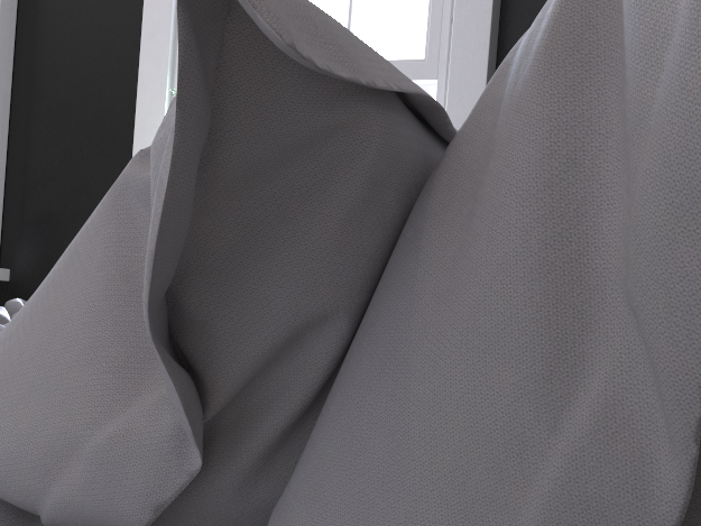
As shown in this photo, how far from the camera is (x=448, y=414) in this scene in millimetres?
519

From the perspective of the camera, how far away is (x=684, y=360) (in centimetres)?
42

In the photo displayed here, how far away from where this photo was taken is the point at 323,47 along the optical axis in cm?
53

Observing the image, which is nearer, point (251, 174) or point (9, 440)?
point (251, 174)

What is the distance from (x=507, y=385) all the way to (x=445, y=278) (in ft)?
0.27

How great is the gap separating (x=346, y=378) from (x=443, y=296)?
93 millimetres

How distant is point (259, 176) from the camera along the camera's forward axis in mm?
601

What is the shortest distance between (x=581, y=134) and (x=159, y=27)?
4911 mm

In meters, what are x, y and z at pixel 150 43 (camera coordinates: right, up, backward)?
(-1.02, 1.12, -5.17)

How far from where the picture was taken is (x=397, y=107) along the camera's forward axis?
636 millimetres

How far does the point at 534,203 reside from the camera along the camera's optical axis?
51 cm

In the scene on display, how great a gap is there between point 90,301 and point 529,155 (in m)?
0.34

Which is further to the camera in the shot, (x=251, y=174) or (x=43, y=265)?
(x=43, y=265)

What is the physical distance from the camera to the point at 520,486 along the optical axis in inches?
19.2

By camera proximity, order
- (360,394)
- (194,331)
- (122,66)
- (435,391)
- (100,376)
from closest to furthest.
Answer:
(435,391) → (360,394) → (194,331) → (100,376) → (122,66)

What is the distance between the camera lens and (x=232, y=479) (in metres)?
0.65

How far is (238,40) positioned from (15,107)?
5.48 m

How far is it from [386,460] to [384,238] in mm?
151

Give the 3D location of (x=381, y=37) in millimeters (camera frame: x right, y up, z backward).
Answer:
(148, 1053, -4749)

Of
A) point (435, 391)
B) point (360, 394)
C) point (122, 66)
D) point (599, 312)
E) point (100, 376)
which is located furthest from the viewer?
point (122, 66)

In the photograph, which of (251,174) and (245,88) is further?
(251,174)

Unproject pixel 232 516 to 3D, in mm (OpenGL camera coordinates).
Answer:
(-80, -171, -663)

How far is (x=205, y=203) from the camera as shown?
60cm
